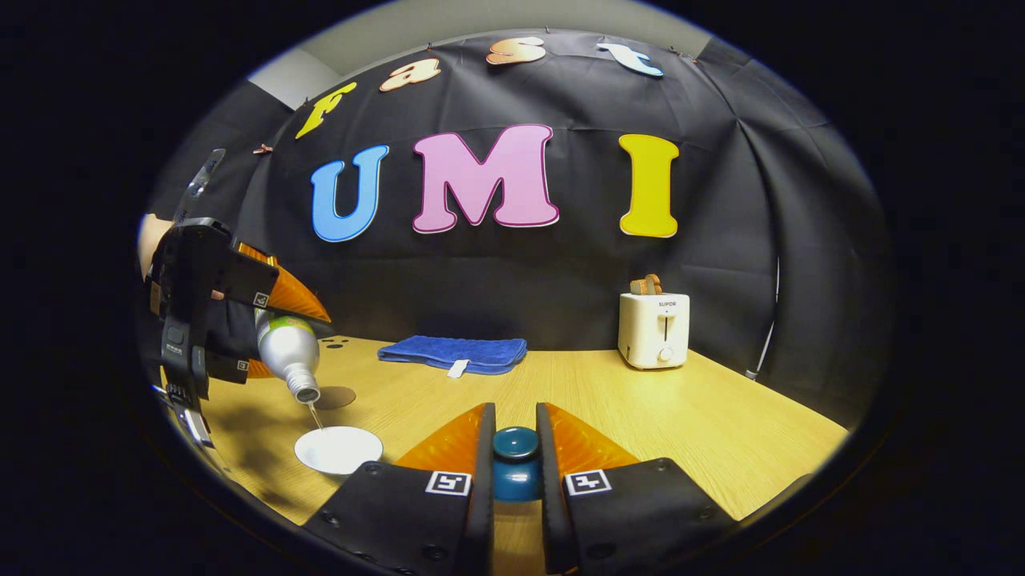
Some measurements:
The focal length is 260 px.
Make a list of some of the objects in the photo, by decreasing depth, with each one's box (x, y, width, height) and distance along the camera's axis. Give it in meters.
- blue letter: [311, 146, 77, 96]; 0.626 m
- pink letter: [413, 124, 146, 110]; 0.555 m
- blue towel: [378, 335, 149, 39]; 0.552 m
- yellow letter: [619, 134, 59, 104]; 0.542 m
- white toaster: [618, 294, 71, 75]; 0.427 m

